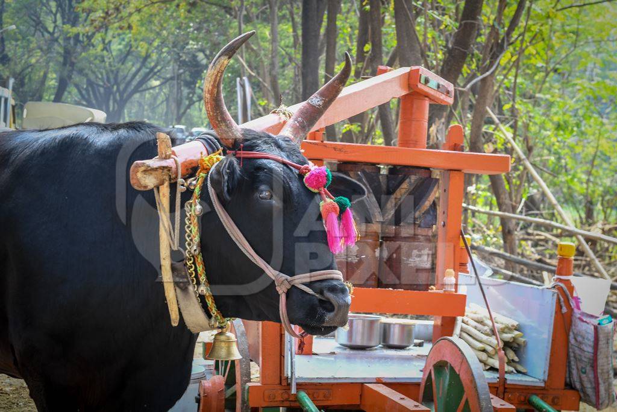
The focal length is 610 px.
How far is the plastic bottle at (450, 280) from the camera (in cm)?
380.1
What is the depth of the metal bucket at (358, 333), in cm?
468.0
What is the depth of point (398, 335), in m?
4.918
